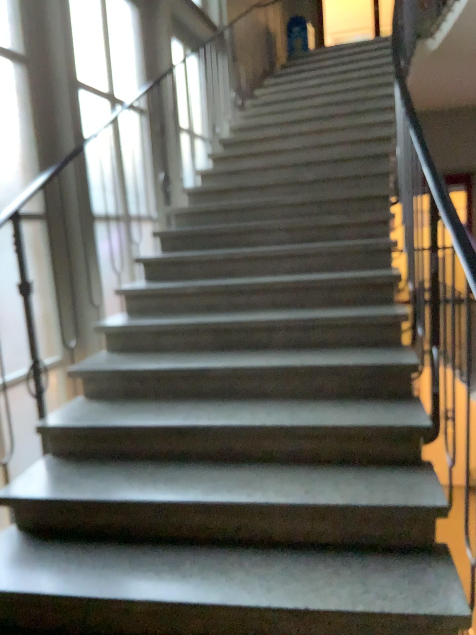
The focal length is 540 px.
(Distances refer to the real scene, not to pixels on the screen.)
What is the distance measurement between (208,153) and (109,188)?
161 cm

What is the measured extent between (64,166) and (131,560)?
223 centimetres

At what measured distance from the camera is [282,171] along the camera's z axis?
13.9ft

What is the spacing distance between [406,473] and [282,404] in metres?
0.60

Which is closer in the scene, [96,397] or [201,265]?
[96,397]

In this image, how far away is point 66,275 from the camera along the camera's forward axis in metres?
3.20

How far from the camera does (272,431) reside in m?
2.11

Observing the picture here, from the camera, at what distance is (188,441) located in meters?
2.20

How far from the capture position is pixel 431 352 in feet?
6.66

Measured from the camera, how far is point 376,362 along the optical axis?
2.35 metres

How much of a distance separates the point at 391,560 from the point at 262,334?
1250 mm

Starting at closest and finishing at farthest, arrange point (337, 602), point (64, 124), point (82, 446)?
point (337, 602), point (82, 446), point (64, 124)

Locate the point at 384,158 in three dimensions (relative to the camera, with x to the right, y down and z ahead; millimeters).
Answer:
(1039, -1070, 3807)

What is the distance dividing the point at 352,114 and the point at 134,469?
12.3 feet

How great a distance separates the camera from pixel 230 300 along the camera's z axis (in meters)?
2.99

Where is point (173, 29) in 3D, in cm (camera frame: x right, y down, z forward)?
(-55, -245, 471)

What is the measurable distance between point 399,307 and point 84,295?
5.77ft

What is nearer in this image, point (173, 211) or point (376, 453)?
point (376, 453)

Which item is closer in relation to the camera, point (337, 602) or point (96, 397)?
point (337, 602)

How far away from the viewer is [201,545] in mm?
1854

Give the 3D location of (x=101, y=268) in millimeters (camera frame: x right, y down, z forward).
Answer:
(-823, -259, 3285)

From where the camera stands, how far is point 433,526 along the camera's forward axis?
1.77m

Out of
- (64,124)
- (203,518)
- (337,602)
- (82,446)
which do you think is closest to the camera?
(337,602)
